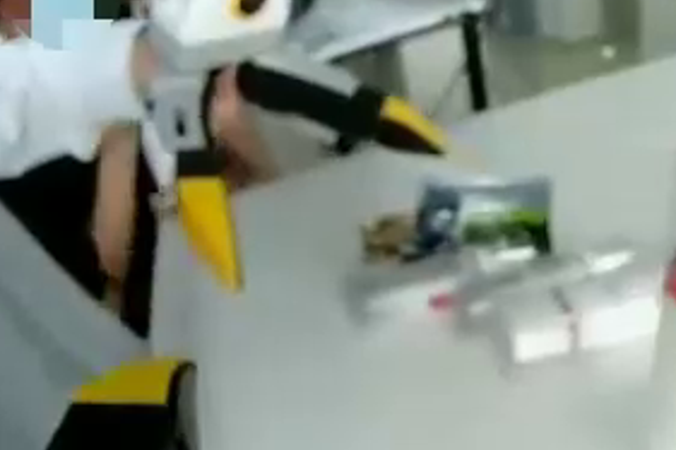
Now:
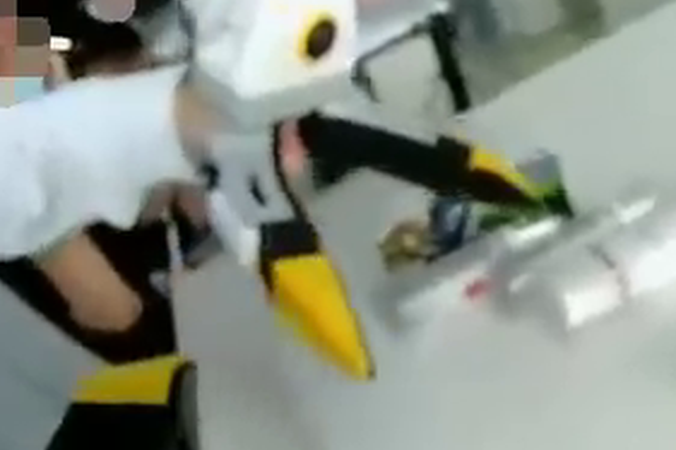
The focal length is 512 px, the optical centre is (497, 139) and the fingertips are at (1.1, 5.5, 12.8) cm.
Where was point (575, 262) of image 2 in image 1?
[535, 298]
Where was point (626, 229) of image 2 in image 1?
[594, 279]
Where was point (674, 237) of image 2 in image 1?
[637, 297]
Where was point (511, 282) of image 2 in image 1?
[473, 303]
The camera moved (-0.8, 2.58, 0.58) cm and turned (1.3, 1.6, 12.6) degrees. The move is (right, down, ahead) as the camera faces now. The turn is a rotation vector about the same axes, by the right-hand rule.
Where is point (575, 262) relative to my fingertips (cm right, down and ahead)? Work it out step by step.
Same point in image 1: (535, 298)
Lens distortion: too large to triangulate
Depth by eye ≈ 28.4 cm
Right of the camera ≈ 4.4 cm
Down from the camera ≈ 7.0 cm
Offset = (right, down, depth) − fingertips = (4.4, 7.0, 28.4) − (1.1, 5.5, 12.8) = (3.3, 1.5, 15.6) cm
Would the fingertips close on that exact spot? no
